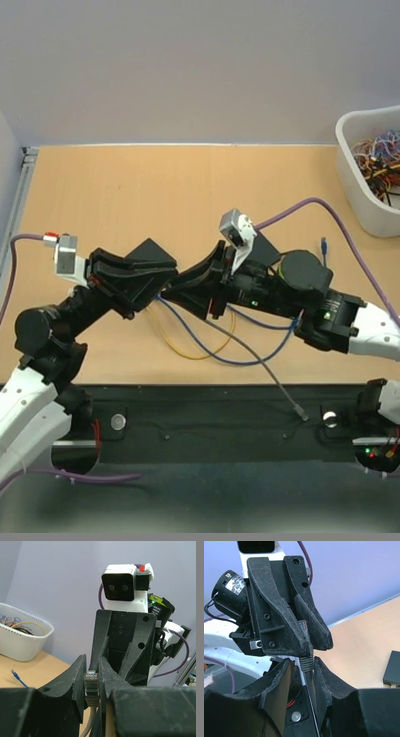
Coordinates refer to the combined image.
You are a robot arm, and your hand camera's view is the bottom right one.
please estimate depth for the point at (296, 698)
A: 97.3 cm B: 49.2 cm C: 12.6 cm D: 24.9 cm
B

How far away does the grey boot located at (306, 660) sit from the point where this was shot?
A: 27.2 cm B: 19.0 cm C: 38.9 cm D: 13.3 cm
D

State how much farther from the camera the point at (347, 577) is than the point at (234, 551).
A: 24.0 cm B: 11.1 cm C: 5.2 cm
B

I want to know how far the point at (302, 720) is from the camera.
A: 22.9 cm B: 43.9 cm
B

